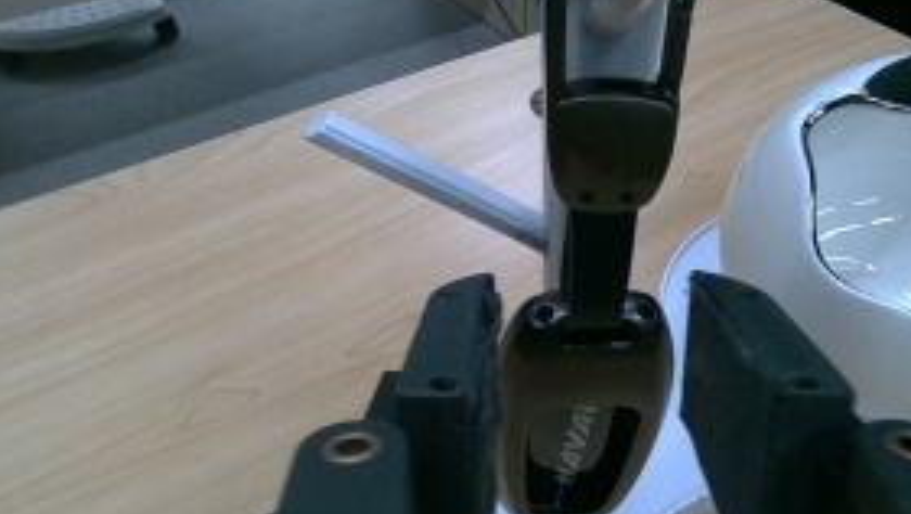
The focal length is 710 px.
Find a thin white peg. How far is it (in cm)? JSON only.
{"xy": [424, 180], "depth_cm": 13.7}
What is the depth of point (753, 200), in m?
0.24
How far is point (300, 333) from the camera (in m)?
0.31
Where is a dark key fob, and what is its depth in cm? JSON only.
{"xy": [580, 424], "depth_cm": 15.7}
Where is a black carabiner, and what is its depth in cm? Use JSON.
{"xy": [616, 63], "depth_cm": 10.7}
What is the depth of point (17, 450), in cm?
26.8
